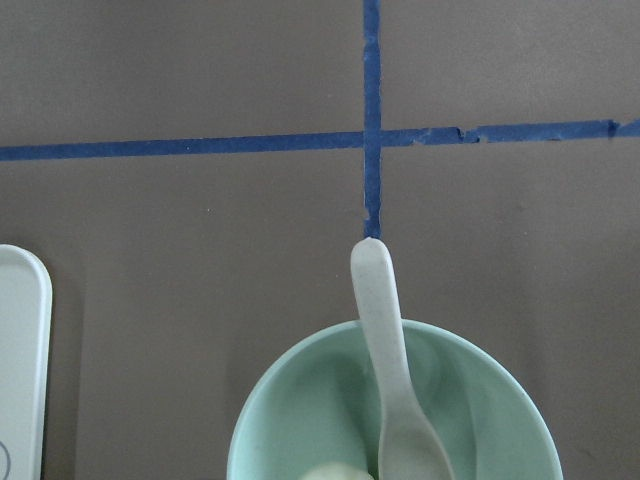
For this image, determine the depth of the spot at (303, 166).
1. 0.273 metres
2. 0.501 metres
1. 0.273 metres
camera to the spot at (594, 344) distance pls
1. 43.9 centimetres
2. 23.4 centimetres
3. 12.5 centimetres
2. 23.4 centimetres
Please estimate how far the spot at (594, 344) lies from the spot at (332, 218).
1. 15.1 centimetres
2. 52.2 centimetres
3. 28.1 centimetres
1. 15.1 centimetres
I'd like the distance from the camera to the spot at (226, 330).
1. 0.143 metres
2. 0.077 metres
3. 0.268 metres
3. 0.268 metres
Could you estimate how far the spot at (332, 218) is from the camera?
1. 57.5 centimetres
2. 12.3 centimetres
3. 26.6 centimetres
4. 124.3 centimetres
3. 26.6 centimetres
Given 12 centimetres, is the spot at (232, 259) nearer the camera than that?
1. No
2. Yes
1. No
